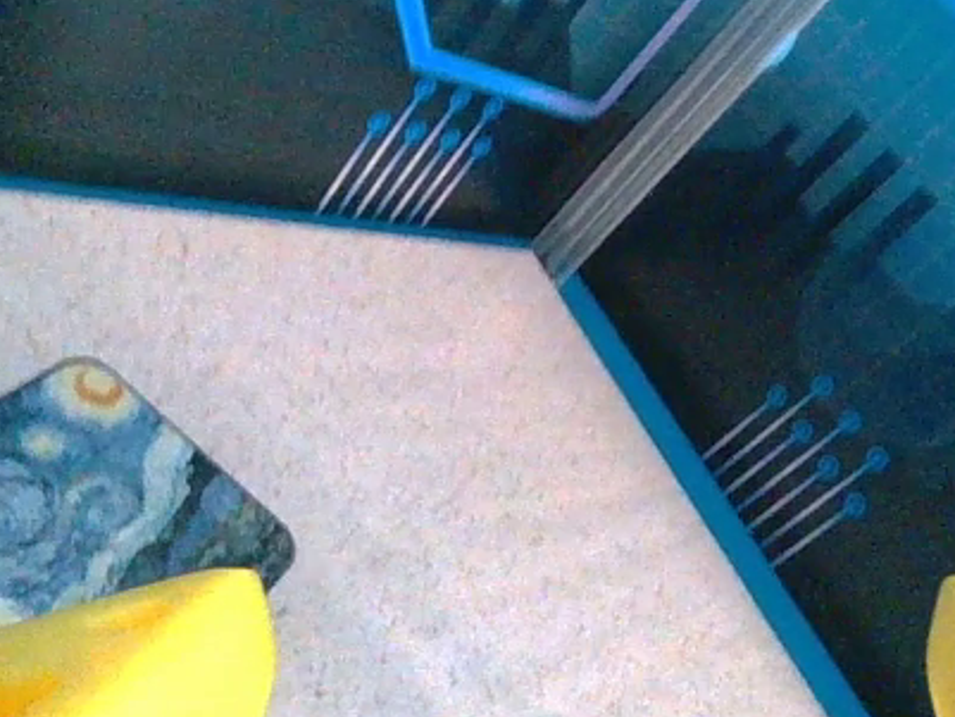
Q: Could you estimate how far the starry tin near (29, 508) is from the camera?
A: 337 mm
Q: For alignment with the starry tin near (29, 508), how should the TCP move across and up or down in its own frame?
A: 209 mm to the left and 155 mm down
